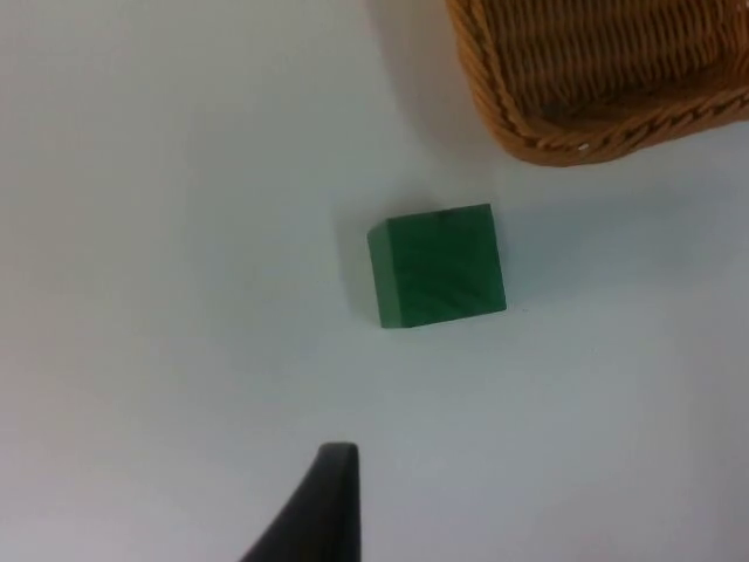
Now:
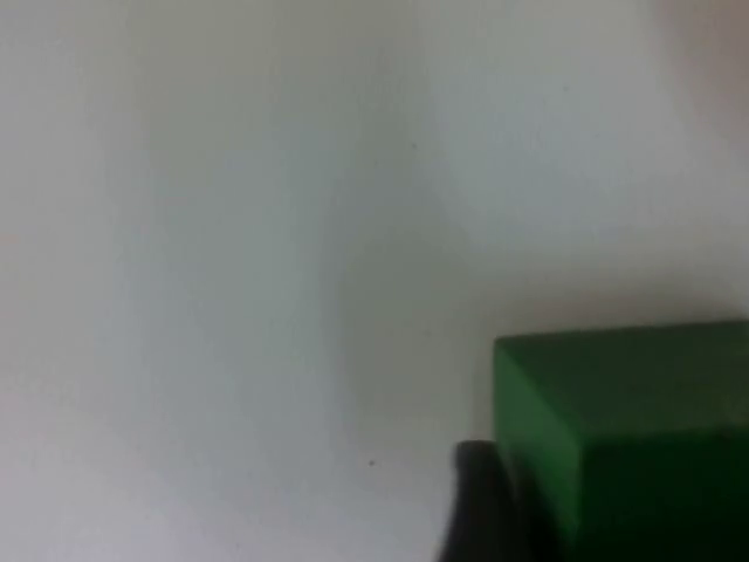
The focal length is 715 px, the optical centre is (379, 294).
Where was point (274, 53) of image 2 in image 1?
[279, 134]
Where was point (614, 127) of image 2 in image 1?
[400, 154]
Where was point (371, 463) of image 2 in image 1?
[324, 283]
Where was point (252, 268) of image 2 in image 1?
[275, 209]
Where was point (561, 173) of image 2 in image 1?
[383, 171]
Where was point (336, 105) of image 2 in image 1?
[302, 150]
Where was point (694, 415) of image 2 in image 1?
[418, 215]
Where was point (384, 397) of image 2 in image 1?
[327, 256]
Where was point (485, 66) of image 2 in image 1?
[353, 136]
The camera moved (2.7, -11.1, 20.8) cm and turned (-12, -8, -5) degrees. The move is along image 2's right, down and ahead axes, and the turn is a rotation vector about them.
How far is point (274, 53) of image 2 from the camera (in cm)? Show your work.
Same point in image 1: (279, 134)
Lens distortion: small
With the camera's turn undone = (279, 134) rotated by (12, 8, 5) degrees = (398, -36)
Disparity in x = 398 - 274 = 124 px
Pixels from centre = 398 - 379 = 19 px
Depth = (focal length * move right - pixels from centre * move ahead) / disparity = (715 * 2.7 - 19 * 20.8) / 124 = (1930.5 - 395.2) / 124 = 1535.3 / 124 = 12.4 cm
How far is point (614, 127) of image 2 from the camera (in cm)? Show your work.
Same point in image 1: (400, 154)
Lens distortion: small
With the camera's turn undone = (400, 154) rotated by (12, 8, 5) degrees = (526, -7)
Disparity in y = -7 - 127 = -134 px
Pixels from centre = -7 - 294 = -301 px
Depth = (focal length * move down - pixels from centre * move ahead) / disparity = (715 * (-11.1) - (-301) * 20.8) / (-134) = (-7936.5 - (-6260.8)) / (-134) = -1675.7 / (-134) = 12.5 cm
